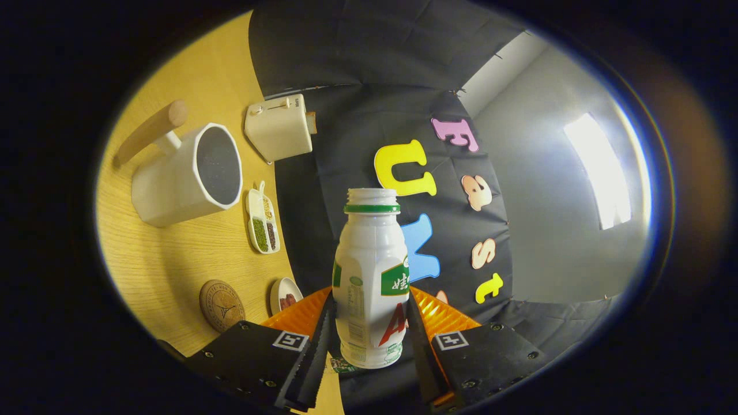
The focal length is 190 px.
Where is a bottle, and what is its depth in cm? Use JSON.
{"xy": [372, 282], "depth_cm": 10.6}
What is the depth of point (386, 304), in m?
0.11
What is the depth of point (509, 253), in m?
1.07
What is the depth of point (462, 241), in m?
0.96
